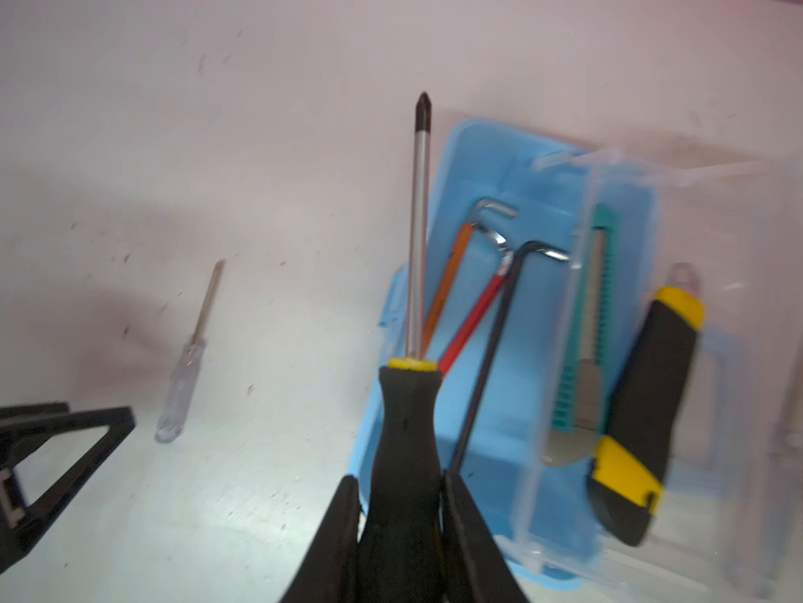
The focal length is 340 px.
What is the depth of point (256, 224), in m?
0.318
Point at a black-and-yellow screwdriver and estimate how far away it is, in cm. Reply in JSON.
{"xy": [400, 545], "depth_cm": 7.6}
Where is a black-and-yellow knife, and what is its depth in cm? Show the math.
Location: (628, 468)
Edges: (613, 534), (678, 264)
Size in pixels = √((678 − 613)² + (534 − 264)²) = 278 px
Physical size ≈ 16.2 cm
Distance = focal length × physical size ÷ size in pixels = 340 × 16.2 ÷ 278 = 19.8 cm
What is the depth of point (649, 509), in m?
0.185
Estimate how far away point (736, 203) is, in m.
0.316
